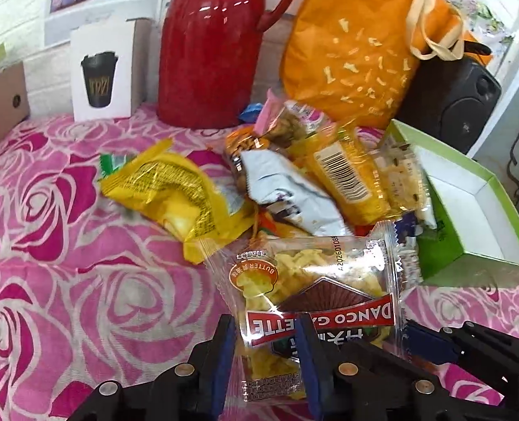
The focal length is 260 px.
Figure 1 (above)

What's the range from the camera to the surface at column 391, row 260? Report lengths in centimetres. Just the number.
13.2
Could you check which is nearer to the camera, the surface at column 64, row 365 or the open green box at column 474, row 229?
surface at column 64, row 365
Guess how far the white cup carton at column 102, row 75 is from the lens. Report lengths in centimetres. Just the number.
26.4
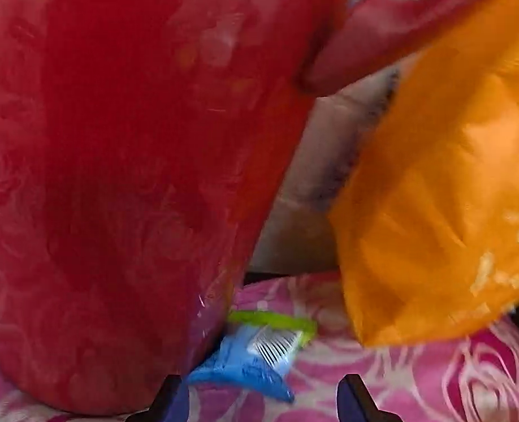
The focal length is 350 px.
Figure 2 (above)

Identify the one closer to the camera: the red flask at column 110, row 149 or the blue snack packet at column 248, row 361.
red flask
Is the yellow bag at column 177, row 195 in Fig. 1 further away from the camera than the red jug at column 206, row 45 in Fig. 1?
No.
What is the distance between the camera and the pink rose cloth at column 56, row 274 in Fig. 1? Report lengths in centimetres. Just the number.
14.5
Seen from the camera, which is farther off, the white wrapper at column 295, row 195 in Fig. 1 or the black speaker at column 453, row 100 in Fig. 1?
black speaker
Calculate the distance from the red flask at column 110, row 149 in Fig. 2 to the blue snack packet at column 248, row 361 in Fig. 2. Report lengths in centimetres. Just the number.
10.2
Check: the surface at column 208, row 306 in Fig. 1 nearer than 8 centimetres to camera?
No.
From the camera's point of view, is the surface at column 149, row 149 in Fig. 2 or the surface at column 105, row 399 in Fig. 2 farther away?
surface at column 105, row 399 in Fig. 2
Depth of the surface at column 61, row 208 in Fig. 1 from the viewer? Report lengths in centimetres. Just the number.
18.5
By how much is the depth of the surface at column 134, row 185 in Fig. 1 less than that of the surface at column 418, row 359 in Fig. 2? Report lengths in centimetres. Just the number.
2.9
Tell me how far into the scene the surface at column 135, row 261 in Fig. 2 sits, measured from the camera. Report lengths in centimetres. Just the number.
8.8
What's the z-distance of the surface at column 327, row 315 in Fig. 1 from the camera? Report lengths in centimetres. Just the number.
12.0
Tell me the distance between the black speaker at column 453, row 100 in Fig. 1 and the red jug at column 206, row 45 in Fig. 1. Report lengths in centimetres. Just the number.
36.0
